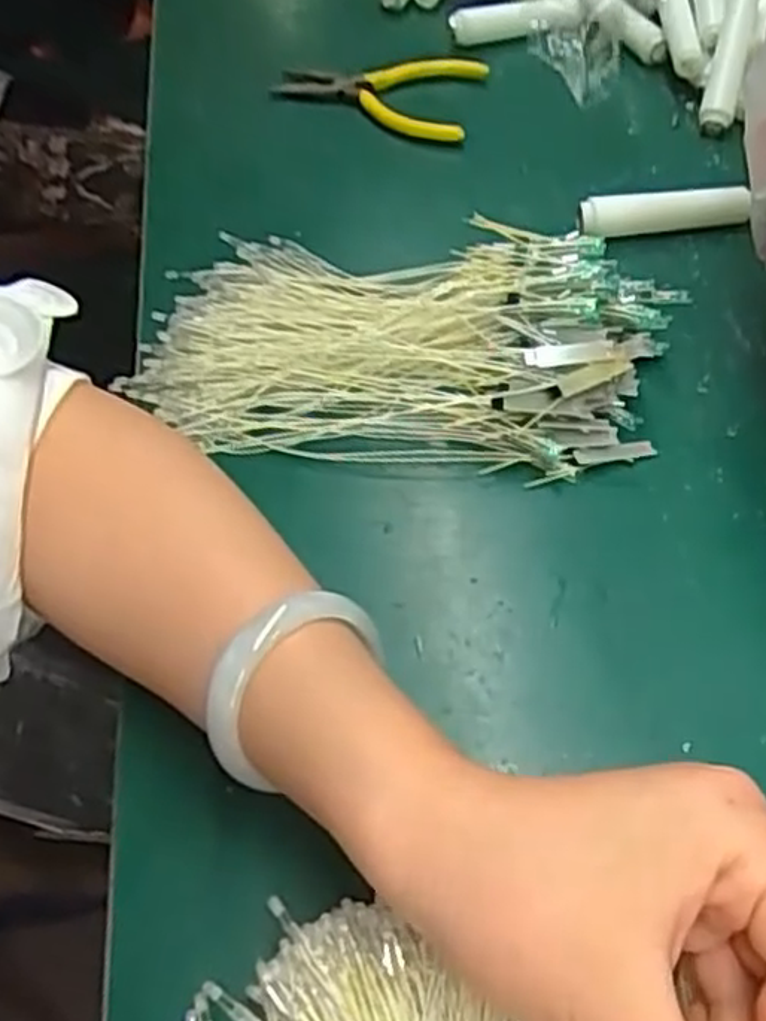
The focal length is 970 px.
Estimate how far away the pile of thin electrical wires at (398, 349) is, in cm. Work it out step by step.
Edge pixels: (126, 396), (651, 443)
Real size ≈ 23.0 cm
Size in the image = √((651 - 126)² + (443 - 396)²) = 527 px
Distance from the camera = focal length × real size / size in the image = 970 × 23.0 / 527 = 42.3 cm
